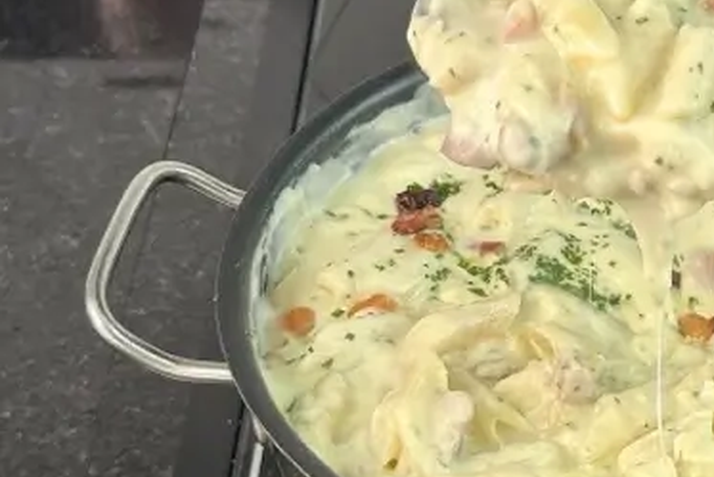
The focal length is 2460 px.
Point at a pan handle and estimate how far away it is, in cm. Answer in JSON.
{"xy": [113, 255], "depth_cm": 87.6}
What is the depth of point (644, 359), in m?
0.954
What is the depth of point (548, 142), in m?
0.845
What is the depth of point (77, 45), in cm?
120.9
